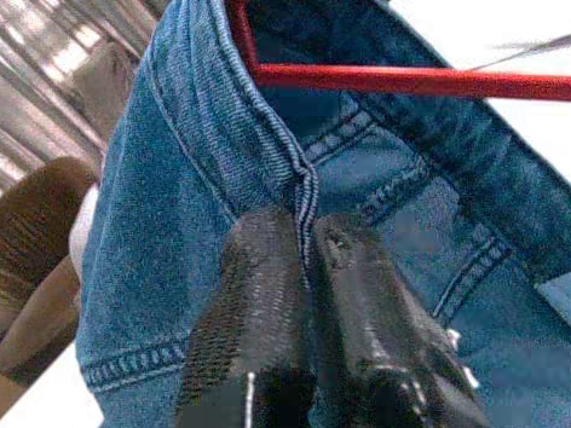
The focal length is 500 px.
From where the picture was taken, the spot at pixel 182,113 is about 118 mm away.
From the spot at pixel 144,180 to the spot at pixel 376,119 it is 78 mm.
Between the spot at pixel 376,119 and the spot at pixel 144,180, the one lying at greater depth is the spot at pixel 376,119.
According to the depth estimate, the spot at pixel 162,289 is 131 mm from the camera.
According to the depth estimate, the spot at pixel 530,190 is 165 mm from the camera.
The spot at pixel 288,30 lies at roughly 142 mm from the camera.
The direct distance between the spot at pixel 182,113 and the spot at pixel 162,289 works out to 48 mm.
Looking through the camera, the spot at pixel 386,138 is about 163 mm away.
